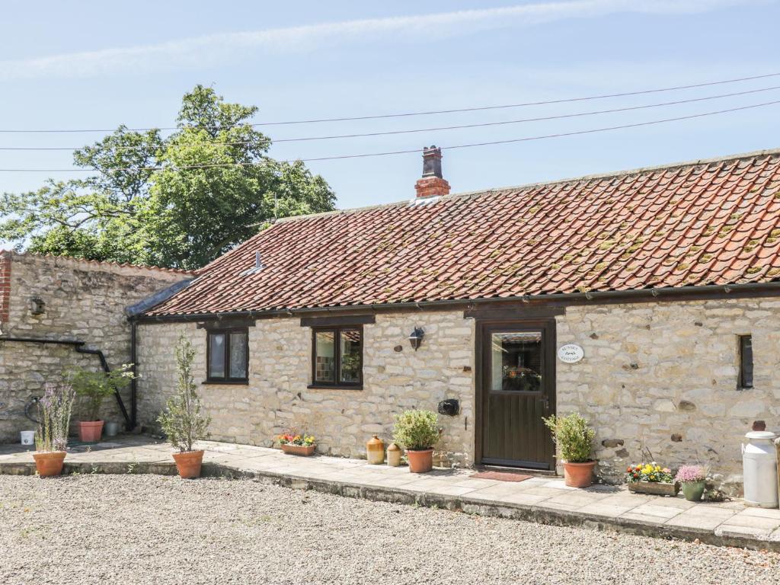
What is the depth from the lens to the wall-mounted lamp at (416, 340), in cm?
1096.9
